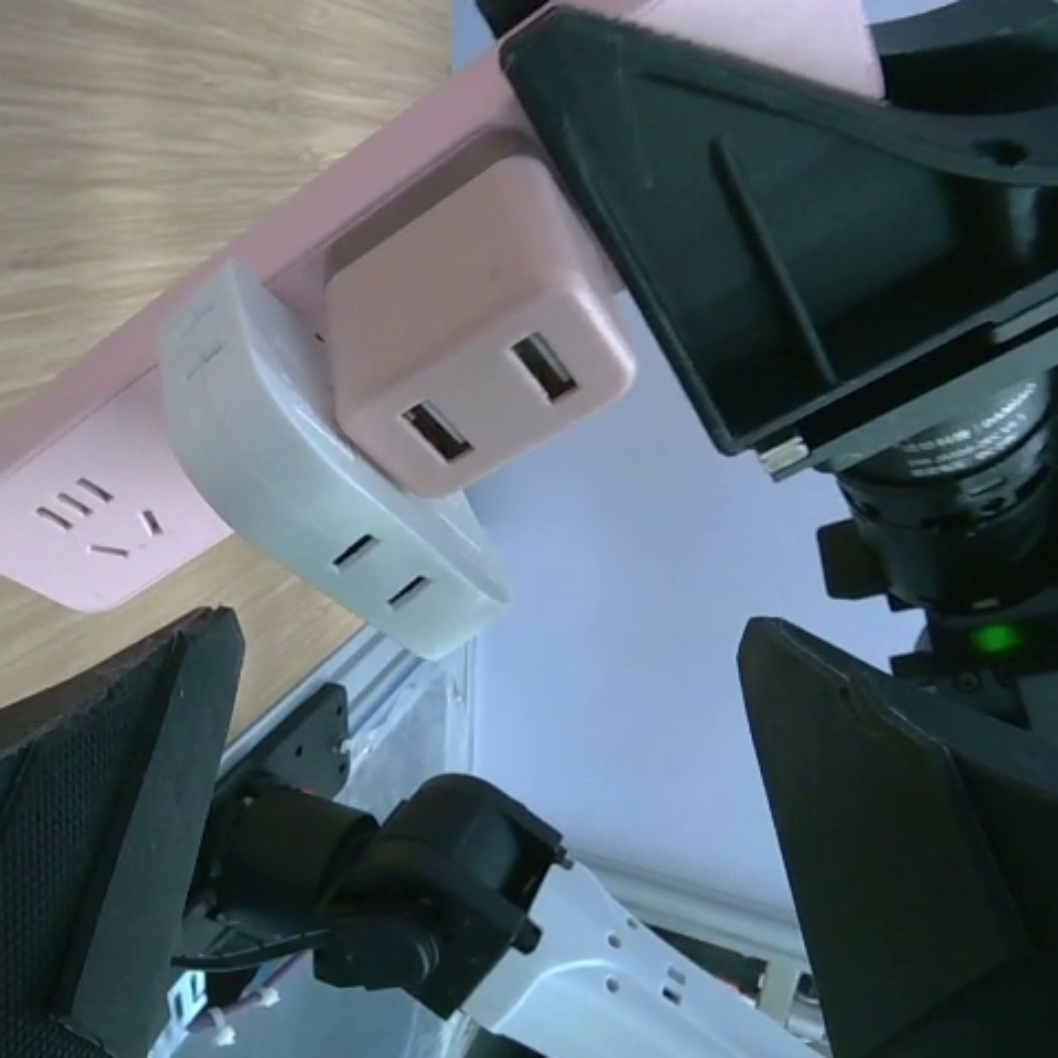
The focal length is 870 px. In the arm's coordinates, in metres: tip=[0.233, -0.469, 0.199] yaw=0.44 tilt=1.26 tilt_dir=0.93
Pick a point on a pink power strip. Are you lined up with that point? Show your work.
Pink power strip: at (76, 505)
Going straight down, the gripper lands at: (1, 550)
Offset right in the picture ~ 0.007 m
Offset up in the picture ~ 0.009 m
Picture right, in the arm's axes = (cos(yaw), sin(yaw)) = (cos(0.44), sin(0.44)) = (0.905, 0.426)
Picture up, in the arm's axes = (-sin(yaw), cos(yaw)) = (-0.426, 0.905)
Move = offset right * picture right + offset up * picture up = 0.007 * (0.905, 0.426) + 0.009 * (-0.426, 0.905) = (0.003, 0.011) m
Goal = tip + move = (0.233, -0.469) + (0.003, 0.011) = (0.236, -0.458) m
Distance to move = sqrt(0.003**2 + 0.011**2) = 0.011 m
Lined up (within 0.02 m)? 0.011 < 0.02, so yes
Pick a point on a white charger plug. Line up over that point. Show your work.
White charger plug: at (395, 556)
Going straight down, the gripper lands at: (1, 550)
Offset right in the picture ~ -0.019 m (as if seen from straight overhead; perspective puts the point's pixel right of the landing spot)
Offset up in the picture ~ 0.023 m
Picture right, in the arm's axes = (cos(yaw), sin(yaw)) = (cos(0.44), sin(0.44)) = (0.905, 0.426)
Picture up, in the arm's axes = (-sin(yaw), cos(yaw)) = (-0.426, 0.905)
Move = offset right * picture right + offset up * picture up = -0.019 * (0.905, 0.426) + 0.023 * (-0.426, 0.905) = (-0.027, 0.013) m
Goal = tip + move = (0.233, -0.469) + (-0.027, 0.013) = (0.206, -0.456) m
Distance to move = sqrt((-0.027)**2 + 0.013**2) = 0.030 m
Lined up already (within 0.02 m)? 0.030 >= 0.02, so no
